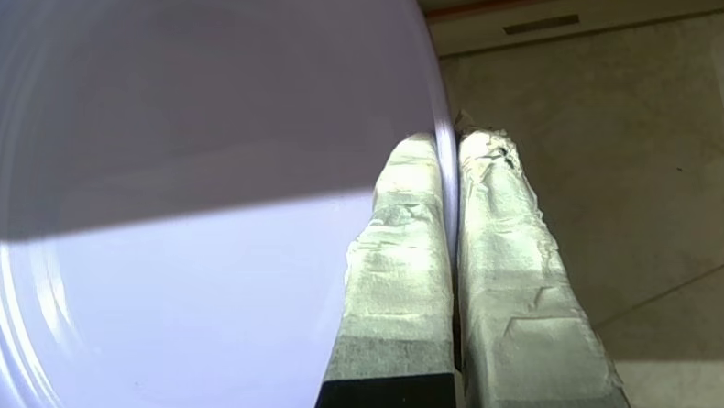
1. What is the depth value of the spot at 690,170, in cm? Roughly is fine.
Its depth is about 59 cm.
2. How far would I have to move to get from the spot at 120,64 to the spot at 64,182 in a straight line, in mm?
About 47 mm apart.
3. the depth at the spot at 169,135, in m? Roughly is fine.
Somewhere near 0.20 m.
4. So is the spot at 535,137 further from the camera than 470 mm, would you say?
yes
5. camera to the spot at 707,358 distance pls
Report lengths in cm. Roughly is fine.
The depth is 59 cm.
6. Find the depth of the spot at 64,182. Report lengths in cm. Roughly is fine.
Somewhere near 22 cm.
